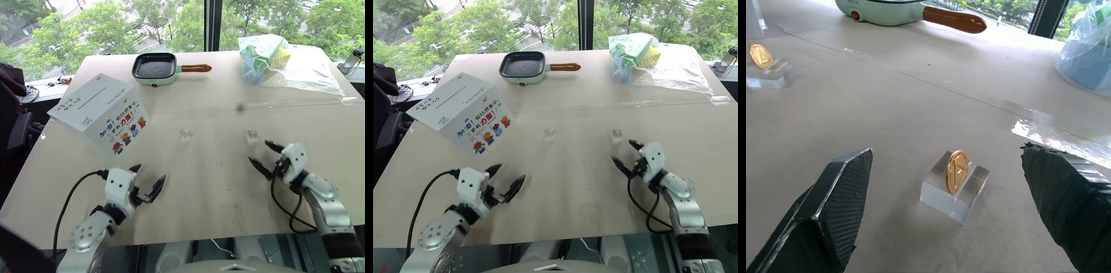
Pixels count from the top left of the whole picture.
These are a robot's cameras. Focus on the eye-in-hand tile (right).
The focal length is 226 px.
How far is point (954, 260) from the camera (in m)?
0.12
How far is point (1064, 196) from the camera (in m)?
0.07
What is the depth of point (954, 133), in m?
0.21
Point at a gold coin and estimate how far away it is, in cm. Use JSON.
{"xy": [957, 170], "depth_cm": 13.2}
